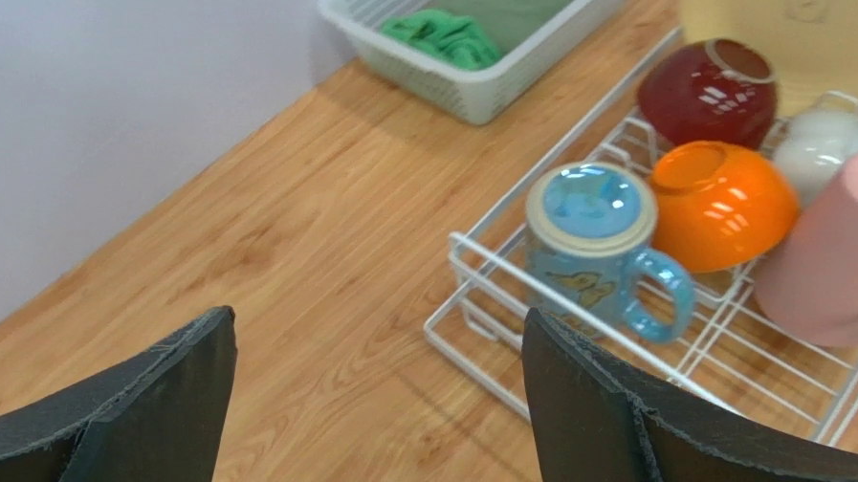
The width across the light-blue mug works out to 0.12 m.
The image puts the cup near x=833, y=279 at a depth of 0.40 m.
